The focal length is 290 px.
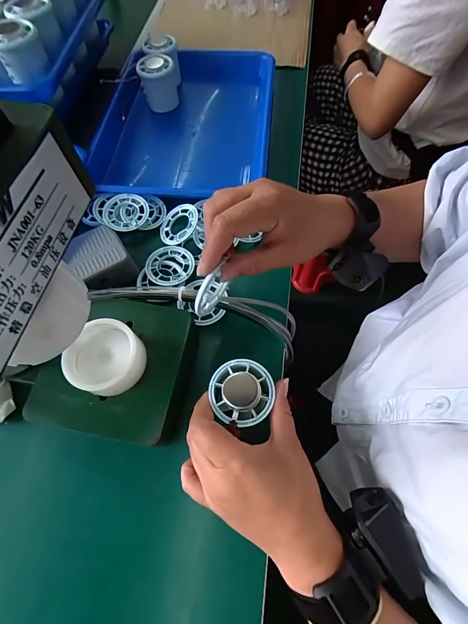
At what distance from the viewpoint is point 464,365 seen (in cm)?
20.1

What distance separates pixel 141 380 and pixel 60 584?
0.572 m

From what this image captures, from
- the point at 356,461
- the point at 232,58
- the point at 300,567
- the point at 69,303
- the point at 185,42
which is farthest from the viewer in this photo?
the point at 185,42

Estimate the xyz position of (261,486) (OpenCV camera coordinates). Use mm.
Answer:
(19, 119, 202)

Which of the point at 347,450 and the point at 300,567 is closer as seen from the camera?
the point at 300,567

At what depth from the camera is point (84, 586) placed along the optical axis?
55.5 centimetres

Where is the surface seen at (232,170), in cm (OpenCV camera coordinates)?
(-0.3, -38.7, 80.7)

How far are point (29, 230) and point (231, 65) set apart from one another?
592 mm

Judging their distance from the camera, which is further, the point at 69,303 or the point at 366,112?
the point at 366,112

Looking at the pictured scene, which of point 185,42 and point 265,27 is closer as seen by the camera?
point 265,27

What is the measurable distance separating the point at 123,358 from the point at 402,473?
0.236 meters

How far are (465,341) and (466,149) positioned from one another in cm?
24.6

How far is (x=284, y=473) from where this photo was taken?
21.0 cm

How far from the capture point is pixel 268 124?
2.196 ft

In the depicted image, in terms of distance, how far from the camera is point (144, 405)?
0.829 feet

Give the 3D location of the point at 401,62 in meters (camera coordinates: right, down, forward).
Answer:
(0.251, -0.375, 0.443)

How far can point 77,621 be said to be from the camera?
1.681ft

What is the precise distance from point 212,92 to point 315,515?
0.661 m

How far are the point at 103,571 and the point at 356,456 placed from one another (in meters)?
0.607

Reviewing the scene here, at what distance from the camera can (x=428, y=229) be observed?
0.307 m

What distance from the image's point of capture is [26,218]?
0.095m

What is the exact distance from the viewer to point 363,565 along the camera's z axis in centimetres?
20.7

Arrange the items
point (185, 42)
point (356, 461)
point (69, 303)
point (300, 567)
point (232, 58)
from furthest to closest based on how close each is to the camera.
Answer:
point (185, 42)
point (232, 58)
point (356, 461)
point (300, 567)
point (69, 303)
